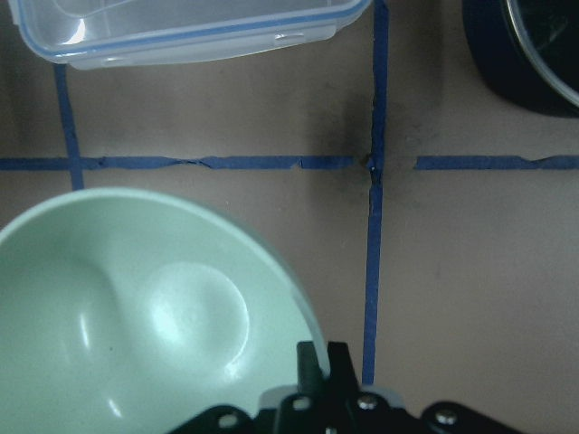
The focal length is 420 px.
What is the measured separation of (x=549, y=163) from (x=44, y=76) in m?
0.378

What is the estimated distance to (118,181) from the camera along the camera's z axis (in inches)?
13.12

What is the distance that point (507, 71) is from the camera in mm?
239

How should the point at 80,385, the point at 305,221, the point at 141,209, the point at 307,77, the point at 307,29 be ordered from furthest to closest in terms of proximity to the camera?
the point at 305,221 → the point at 307,77 → the point at 307,29 → the point at 80,385 → the point at 141,209

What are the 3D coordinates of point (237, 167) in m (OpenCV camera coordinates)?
(-0.041, -0.038, 0.321)

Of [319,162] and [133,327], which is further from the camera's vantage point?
[319,162]

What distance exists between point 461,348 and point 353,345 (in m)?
0.087

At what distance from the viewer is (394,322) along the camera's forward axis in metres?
0.341

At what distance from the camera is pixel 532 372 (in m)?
0.341

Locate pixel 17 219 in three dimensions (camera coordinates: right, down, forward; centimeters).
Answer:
(-10.0, 0.1, 15.4)

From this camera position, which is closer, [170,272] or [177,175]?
[170,272]

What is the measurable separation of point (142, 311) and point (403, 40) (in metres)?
0.240

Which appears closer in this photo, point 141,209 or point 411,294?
point 141,209

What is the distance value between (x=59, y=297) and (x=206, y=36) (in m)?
0.150

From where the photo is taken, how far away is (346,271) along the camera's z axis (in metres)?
0.334

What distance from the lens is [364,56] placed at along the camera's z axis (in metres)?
0.293

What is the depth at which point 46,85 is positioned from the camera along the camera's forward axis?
31.9 cm

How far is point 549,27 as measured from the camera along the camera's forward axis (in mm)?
272

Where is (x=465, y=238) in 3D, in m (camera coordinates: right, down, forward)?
(0.132, 0.016, 0.318)

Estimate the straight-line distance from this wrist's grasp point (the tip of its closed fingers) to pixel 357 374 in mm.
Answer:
214

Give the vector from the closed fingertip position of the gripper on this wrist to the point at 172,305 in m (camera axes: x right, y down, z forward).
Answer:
(-0.071, -0.014, 0.050)

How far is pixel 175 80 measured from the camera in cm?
30.9

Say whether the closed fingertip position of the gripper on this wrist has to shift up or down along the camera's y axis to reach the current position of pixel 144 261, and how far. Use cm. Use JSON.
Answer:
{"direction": "up", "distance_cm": 3.6}

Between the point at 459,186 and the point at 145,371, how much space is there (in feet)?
0.792

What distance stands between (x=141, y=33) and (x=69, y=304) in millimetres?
145

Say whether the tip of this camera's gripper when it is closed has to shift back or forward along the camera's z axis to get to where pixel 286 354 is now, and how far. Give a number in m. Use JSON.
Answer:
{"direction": "forward", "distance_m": 0.027}

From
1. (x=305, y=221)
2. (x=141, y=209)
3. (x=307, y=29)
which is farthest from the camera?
(x=305, y=221)
